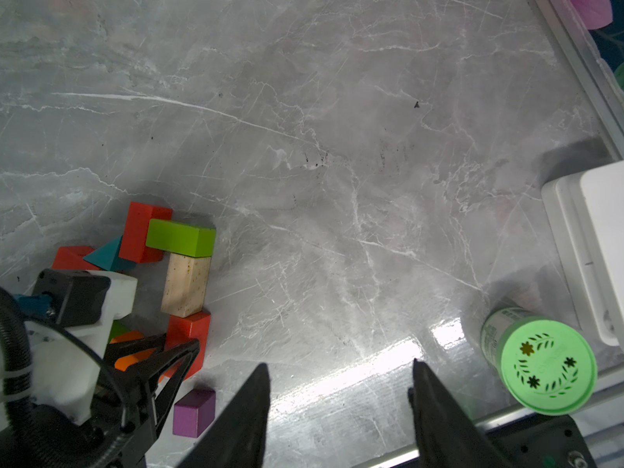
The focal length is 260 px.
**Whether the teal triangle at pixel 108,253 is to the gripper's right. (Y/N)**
N

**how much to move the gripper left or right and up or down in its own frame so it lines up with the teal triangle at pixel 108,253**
left: 250 millimetres / down: 65 millimetres

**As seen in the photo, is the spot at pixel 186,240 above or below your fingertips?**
above

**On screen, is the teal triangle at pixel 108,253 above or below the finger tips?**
above

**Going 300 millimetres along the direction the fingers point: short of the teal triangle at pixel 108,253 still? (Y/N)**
N

